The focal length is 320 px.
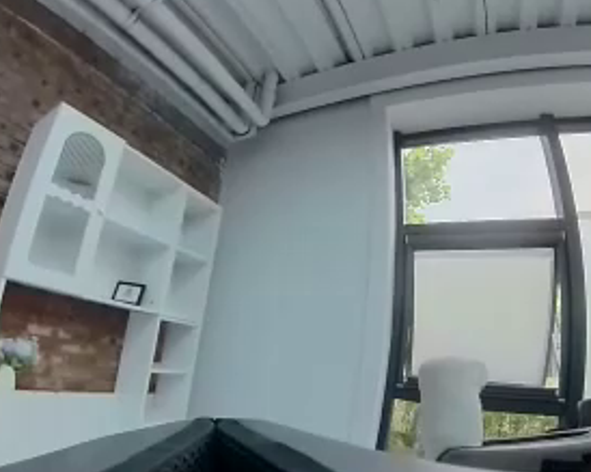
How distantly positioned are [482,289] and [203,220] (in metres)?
1.473

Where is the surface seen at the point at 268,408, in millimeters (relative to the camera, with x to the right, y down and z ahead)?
(-99, 816, 1431)

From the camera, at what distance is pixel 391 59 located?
1.729 meters

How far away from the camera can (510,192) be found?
5.498ft

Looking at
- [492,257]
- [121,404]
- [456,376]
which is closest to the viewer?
[456,376]

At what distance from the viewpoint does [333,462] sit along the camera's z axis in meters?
0.080

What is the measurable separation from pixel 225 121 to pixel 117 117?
0.651 meters

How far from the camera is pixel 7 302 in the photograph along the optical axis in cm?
85.5

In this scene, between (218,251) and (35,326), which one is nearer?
(35,326)

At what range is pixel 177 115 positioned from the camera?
5.788 feet

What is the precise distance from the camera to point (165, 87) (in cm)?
162.1

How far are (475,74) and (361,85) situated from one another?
0.604 metres

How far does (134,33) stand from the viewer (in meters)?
1.199

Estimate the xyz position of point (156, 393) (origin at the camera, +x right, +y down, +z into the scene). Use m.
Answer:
(-0.651, 0.779, 1.380)

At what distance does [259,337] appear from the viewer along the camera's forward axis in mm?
1589

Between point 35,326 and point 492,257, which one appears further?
point 492,257

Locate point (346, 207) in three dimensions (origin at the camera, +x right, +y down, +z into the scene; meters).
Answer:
(0.254, -0.140, 1.666)

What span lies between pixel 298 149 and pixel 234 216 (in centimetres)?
54.8

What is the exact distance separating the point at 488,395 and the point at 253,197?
1637mm

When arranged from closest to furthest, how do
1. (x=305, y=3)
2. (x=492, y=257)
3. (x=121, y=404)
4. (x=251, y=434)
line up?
1. (x=251, y=434)
2. (x=121, y=404)
3. (x=305, y=3)
4. (x=492, y=257)

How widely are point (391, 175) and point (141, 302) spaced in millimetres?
1341

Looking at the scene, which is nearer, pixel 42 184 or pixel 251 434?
pixel 251 434

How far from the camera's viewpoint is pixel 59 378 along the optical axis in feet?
3.313
